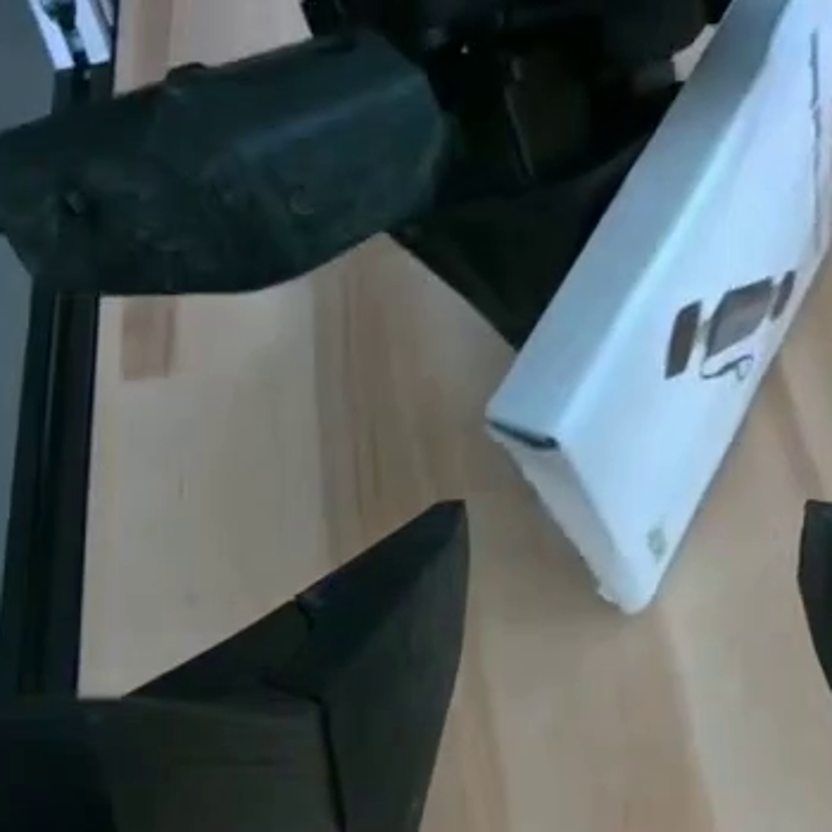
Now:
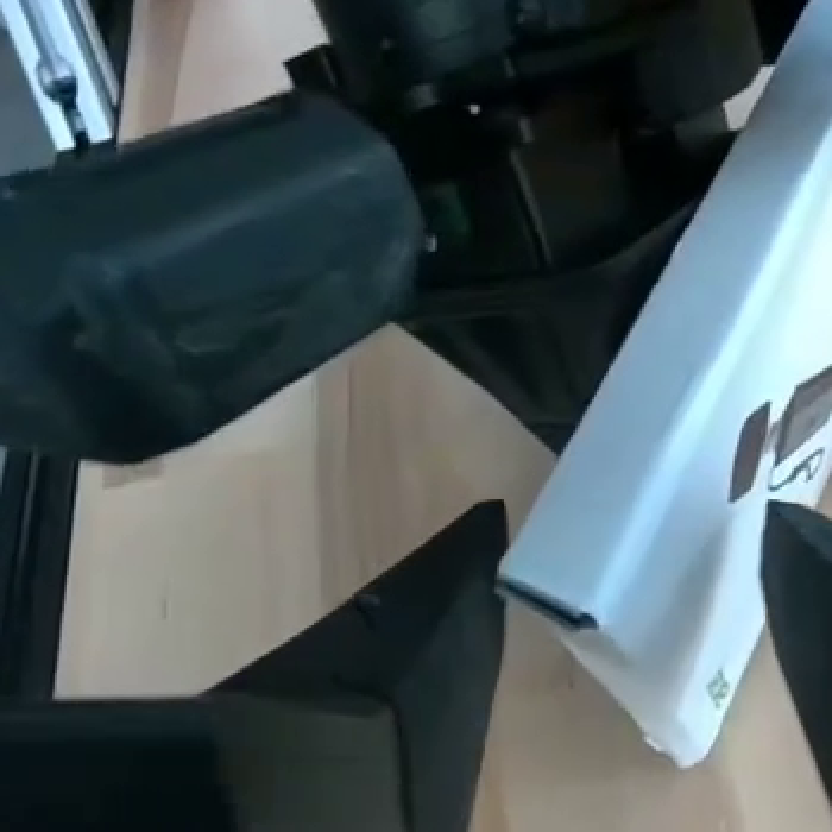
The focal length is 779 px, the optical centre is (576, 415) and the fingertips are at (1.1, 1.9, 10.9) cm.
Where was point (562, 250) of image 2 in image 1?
[540, 167]
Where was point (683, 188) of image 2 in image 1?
[636, 126]
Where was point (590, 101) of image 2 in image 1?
[560, 50]
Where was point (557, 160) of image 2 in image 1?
[538, 96]
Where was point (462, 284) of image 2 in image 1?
[464, 197]
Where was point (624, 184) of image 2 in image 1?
[588, 120]
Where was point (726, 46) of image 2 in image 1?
[677, 6]
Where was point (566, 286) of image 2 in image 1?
[541, 202]
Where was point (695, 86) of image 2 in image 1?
[650, 39]
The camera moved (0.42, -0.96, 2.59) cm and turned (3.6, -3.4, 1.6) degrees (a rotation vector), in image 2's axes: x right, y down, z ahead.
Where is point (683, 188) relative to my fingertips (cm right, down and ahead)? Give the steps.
Same point in image 1: (636, 126)
Lens distortion: small
Corrected for the turn = (636, 126) rotated by (-3.6, 3.4, -1.6) degrees = (674, 177)
Disparity in y = 177 - 188 = -11 px
Pixels from centre = 177 - 415 = -238 px
Depth = (focal length * move down - pixels from centre * move ahead) / disparity = (779 * (-0.96) - (-238) * 2.59) / (-11) = (-747.84 - (-616.42)) / (-11) = -131.42 / (-11) = 11.9 cm
Right of the camera = (x - centre x) * depth / focal length = (683 - 576) * 11.9 / 779 = 1.6 cm
Down from the camera = (y - centre y) * depth / focal length = (188 - 415) * 11.9 / 779 = -3.5 cm
From the fingertips = (right, down, depth) - fingertips = (1.6, -3.5, 11.9) - (1.1, 1.9, 10.9) = (0.5, -5.4, 1.0) cm
Between the fingers? no
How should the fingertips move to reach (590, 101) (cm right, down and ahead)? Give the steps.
Same point in image 1: (560, 50)
Lens distortion: small
Corrected for the turn = (560, 50) rotated by (-3.6, 3.4, -1.6) degrees = (597, 108)
Disparity in x = 597 - 590 = 7 px, too small to triangulate
Depth by eye: about 9.8 cm
Right of the camera = (x - centre x) * depth / focal length = (590 - 576) * 9.8 / 779 = 0.2 cm
Down from the camera = (y - centre y) * depth / focal length = (101 - 415) * 9.8 / 779 = -4.0 cm
From the fingertips = (right, down, depth) - fingertips = (0.2, -4.0, 9.8) - (1.1, 1.9, 10.9) = (-0.9, -5.9, -1.1) cm
Between the fingers? no
